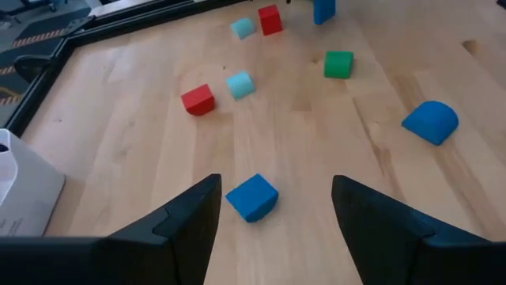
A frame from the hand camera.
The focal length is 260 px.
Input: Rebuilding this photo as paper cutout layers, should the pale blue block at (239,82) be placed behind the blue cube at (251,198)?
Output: Yes.
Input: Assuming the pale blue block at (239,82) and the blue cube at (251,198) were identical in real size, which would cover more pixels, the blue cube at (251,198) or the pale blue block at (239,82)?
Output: The blue cube.
